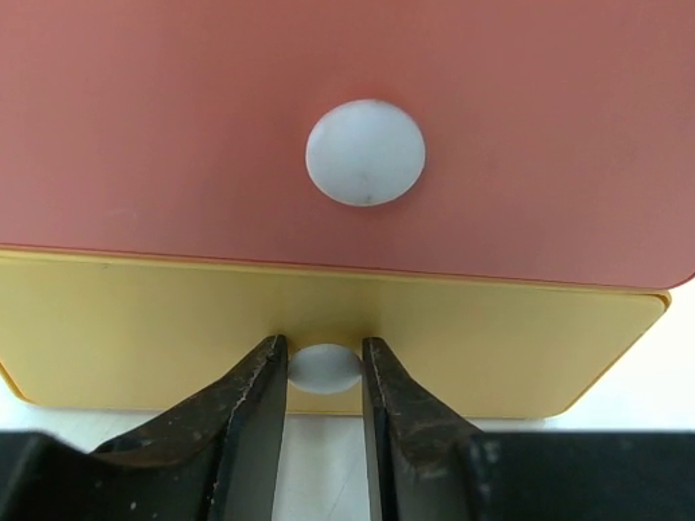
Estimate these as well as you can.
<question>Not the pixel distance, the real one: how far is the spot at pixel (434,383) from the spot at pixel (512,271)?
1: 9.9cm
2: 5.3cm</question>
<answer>2</answer>
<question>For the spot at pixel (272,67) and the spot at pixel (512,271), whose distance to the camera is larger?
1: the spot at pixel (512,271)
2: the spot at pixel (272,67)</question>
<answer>1</answer>
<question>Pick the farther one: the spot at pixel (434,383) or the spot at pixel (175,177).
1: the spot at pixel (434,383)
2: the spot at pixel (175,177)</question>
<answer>1</answer>
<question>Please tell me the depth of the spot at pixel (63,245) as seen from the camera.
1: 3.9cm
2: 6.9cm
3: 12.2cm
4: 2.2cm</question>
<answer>3</answer>
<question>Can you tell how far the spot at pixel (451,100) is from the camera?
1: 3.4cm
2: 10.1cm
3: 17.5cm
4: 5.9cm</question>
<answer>2</answer>
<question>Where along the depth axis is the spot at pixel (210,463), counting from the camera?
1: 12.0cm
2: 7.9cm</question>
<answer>2</answer>
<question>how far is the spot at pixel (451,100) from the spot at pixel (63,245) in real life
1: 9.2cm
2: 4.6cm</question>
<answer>1</answer>
